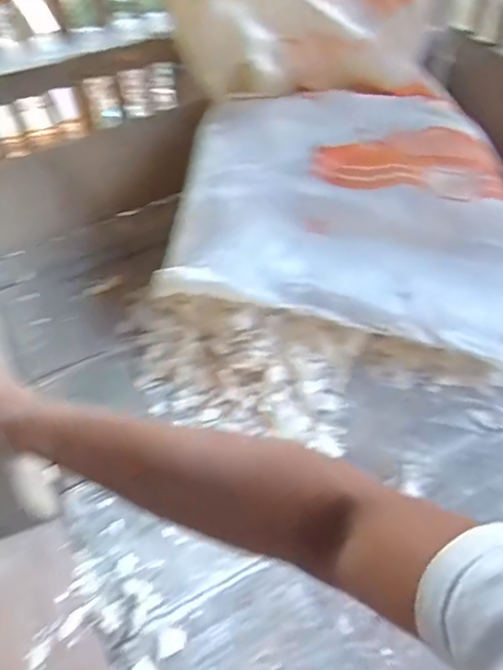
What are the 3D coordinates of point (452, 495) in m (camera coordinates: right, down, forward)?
(0.212, 0.166, 0.636)

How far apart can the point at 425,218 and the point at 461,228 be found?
0.047 meters

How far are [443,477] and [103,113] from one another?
2.536 ft

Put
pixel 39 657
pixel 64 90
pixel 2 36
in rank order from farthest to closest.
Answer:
pixel 64 90 → pixel 2 36 → pixel 39 657

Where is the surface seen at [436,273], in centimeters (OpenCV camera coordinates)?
(22.3, -7.6, 69.7)

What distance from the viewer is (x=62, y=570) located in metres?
0.596

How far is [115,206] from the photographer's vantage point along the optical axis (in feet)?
3.232

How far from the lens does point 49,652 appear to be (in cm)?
54.0

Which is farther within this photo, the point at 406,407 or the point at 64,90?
the point at 64,90

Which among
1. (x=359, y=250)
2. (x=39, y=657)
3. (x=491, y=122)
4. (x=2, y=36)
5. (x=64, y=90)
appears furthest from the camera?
(x=491, y=122)

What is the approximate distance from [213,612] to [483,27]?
102.9 cm

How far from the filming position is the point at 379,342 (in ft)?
2.427

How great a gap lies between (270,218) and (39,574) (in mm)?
463

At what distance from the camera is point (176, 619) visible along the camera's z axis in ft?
1.856

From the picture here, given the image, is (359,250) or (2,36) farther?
(2,36)

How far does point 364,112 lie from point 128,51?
0.399 meters

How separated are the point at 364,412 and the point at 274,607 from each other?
239mm

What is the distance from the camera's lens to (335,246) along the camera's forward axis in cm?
69.8

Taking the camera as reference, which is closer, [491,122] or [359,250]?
[359,250]

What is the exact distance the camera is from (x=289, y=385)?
714mm

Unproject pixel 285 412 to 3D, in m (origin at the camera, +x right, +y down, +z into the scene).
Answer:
(0.040, 0.090, 0.700)

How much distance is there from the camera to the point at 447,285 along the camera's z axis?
69.5 cm

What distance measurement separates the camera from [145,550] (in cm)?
61.3
